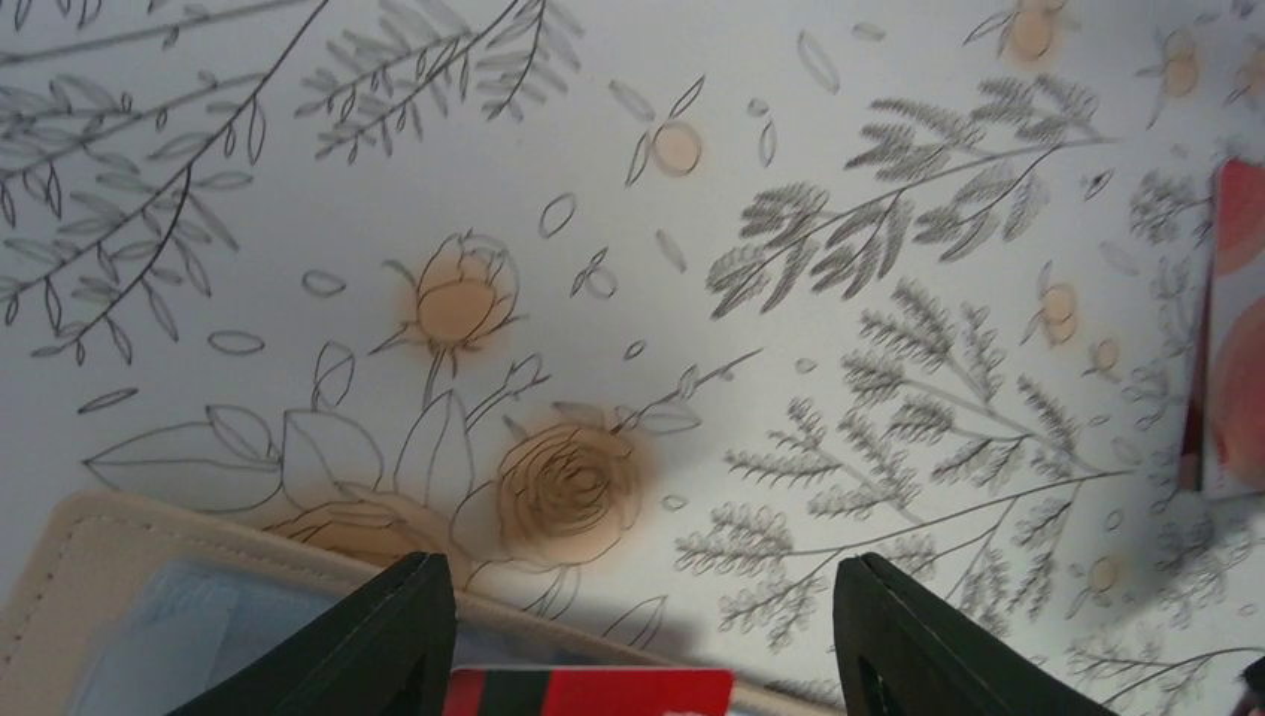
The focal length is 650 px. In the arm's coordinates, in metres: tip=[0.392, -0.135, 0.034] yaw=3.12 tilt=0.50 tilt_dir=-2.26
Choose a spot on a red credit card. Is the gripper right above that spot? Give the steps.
Red credit card: at (591, 685)
Where the gripper would land: (604, 538)
Offset right in the picture ≈ -0.006 m
Offset up in the picture ≈ -0.019 m
Picture right, in the arm's axes = (cos(yaw), sin(yaw)) = (cos(3.12), sin(3.12)) = (-1.000, 0.022)
Picture up, in the arm's axes = (-sin(yaw), cos(yaw)) = (-0.022, -1.000)
Move = offset right × picture right + offset up × picture up = -0.006 × (-1.000, 0.022) + (-0.019) × (-0.022, -1.000) = (0.006, 0.019) m
New position = tip + move = (0.392, -0.135) + (0.006, 0.019) = (0.398, -0.116) m
Distance to move = √(0.006² + 0.019²) = 0.01992 m
Lined up (within 0.02 m)? 0.01992 < 0.02, so yes
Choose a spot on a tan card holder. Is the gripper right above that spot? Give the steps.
Tan card holder: at (117, 536)
Where the gripper would land: (604, 538)
Offset right in the picture ≈ -0.074 m
Offset up in the picture ≈ 0.009 m
Picture right, in the arm's axes = (cos(yaw), sin(yaw)) = (cos(3.12), sin(3.12)) = (-1.000, 0.022)
Picture up, in the arm's axes = (-sin(yaw), cos(yaw)) = (-0.022, -1.000)
Move = offset right × picture right + offset up × picture up = -0.074 × (-1.000, 0.022) + 0.009 × (-0.022, -1.000) = (0.074, -0.011) m
New position = tip + move = (0.392, -0.135) + (0.074, -0.011) = (0.466, -0.146) m
Distance to move = √(0.074² + (-0.011)²) = 0.075 m
Lined up (within 0.02 m)? 0.075 ≥ 0.02, so no
